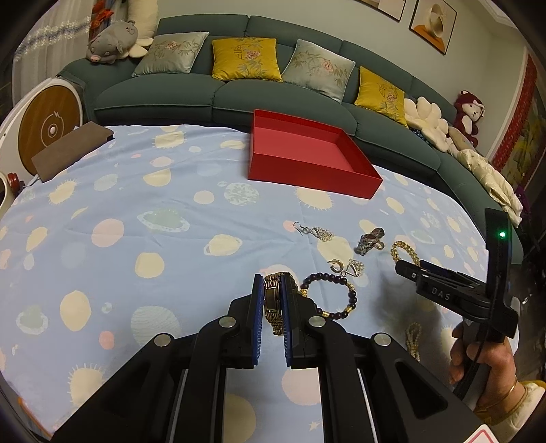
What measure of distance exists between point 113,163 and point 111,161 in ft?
0.043

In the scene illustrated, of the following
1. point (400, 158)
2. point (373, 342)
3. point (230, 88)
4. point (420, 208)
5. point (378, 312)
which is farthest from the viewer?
point (400, 158)

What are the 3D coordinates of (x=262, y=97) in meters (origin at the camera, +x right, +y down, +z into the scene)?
(-0.053, -0.612, 0.845)

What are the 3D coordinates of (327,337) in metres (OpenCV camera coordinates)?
(0.020, 0.041, 0.070)

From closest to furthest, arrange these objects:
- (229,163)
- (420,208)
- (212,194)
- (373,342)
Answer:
1. (373,342)
2. (212,194)
3. (229,163)
4. (420,208)

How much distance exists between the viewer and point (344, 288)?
0.237 metres

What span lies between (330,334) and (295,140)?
0.484m

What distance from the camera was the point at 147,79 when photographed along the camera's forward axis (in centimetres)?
79.0

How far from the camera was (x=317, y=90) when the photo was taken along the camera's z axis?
1.101 meters

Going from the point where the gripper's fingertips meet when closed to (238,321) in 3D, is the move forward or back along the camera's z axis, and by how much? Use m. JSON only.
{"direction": "back", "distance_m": 0.050}

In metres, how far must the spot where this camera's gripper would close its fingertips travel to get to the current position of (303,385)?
0.114

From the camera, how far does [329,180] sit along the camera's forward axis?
0.347m

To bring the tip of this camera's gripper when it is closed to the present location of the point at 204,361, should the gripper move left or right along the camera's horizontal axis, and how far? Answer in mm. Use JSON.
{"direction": "left", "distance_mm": 23}

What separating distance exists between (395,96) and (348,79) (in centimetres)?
36.5

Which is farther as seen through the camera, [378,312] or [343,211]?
[343,211]

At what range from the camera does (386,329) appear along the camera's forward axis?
20.7cm

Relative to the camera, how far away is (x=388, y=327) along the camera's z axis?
209 mm

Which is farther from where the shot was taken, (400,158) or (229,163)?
(400,158)

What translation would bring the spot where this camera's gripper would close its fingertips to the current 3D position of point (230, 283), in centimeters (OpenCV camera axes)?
(-4.5, 2.1, 8.1)

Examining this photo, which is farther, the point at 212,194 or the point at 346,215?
the point at 346,215

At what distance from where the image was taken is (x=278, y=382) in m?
0.153

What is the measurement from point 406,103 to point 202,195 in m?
1.723

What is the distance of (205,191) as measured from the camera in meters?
0.297

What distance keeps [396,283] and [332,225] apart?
130 mm

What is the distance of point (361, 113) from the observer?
1017mm

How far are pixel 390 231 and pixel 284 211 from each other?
195 mm

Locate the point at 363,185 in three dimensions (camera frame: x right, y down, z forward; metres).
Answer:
(0.163, -0.080, 0.359)
